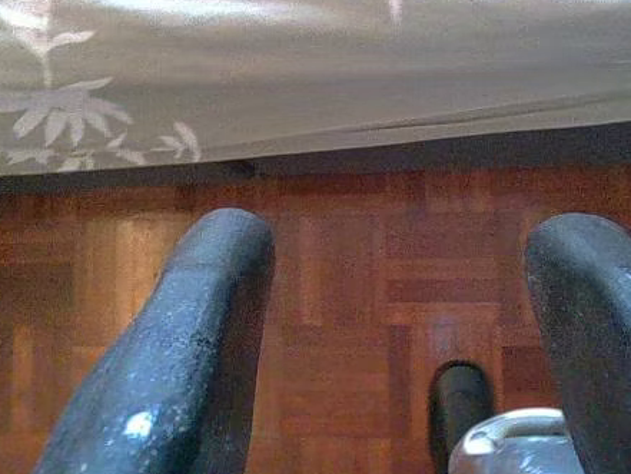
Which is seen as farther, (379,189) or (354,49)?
(379,189)

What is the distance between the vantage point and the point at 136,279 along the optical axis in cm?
72.2

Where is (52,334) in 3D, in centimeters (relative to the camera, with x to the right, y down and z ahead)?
(-32.3, 11.9, 73.7)

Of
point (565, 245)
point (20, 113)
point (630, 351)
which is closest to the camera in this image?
point (630, 351)

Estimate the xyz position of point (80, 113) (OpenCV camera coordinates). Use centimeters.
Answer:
(-15.1, -7.9, 37.9)

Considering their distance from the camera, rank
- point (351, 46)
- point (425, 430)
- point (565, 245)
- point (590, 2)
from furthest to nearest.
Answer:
point (425, 430)
point (351, 46)
point (590, 2)
point (565, 245)

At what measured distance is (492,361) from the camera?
64.4cm

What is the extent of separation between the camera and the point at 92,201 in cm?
73.4

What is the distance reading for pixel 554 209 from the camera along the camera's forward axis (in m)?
0.641

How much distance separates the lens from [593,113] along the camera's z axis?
0.367 meters

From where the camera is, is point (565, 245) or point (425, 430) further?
point (425, 430)

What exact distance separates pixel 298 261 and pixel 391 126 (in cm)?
32.5

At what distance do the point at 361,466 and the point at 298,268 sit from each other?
0.236 meters

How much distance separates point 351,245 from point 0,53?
1.410ft

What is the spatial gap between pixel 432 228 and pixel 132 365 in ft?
2.036

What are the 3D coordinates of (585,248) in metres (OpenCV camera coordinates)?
(0.040, 0.002, 0.084)

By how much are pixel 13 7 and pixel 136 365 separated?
0.305 metres

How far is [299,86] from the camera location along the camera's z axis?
33.1cm

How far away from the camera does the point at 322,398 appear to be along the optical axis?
67.8 centimetres

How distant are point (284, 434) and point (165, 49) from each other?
50.0 centimetres

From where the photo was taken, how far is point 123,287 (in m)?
0.724

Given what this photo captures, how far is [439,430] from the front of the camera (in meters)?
0.600
